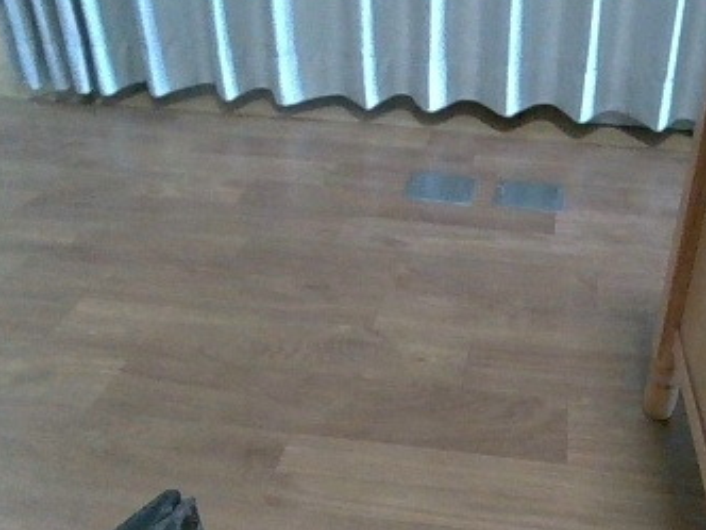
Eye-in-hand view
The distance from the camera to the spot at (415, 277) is 1.26 m.
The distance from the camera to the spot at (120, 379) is 1.05 m.
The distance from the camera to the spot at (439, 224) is 1.43 m.
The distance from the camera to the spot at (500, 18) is 1.77 m.
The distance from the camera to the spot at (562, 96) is 1.83 m.
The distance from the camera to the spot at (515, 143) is 1.77 m.
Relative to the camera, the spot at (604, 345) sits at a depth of 1.08 m.
